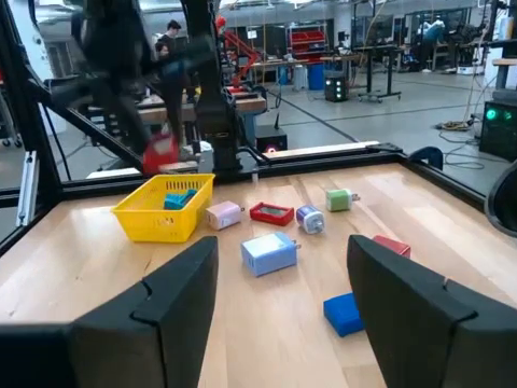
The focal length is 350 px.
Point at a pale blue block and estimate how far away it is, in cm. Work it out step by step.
Location: (268, 251)
Endpoints: (243, 261), (295, 245)
Apparent size = √((295 - 243)² + (261 - 245)²) = 54 px
Actual size ≈ 6.5 cm
Distance from the camera = focal length × actual size / apparent size = 350 × 6.5 / 54 = 42.1 cm
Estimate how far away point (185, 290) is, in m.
0.072
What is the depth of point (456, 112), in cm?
471.4
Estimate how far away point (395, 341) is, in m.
0.078
